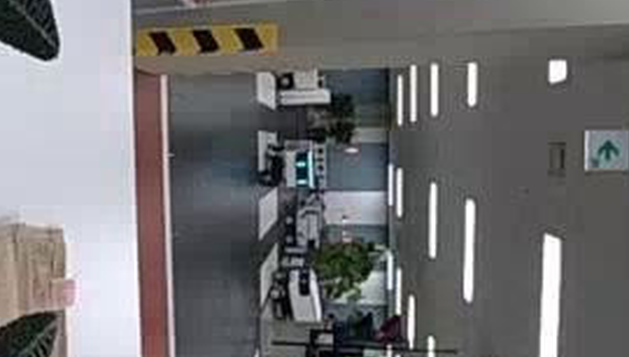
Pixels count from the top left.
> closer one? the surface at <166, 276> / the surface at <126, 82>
the surface at <126, 82>
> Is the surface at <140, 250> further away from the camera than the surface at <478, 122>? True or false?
false
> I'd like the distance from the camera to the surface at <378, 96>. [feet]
36 feet
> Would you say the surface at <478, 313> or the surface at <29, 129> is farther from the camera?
the surface at <478, 313>
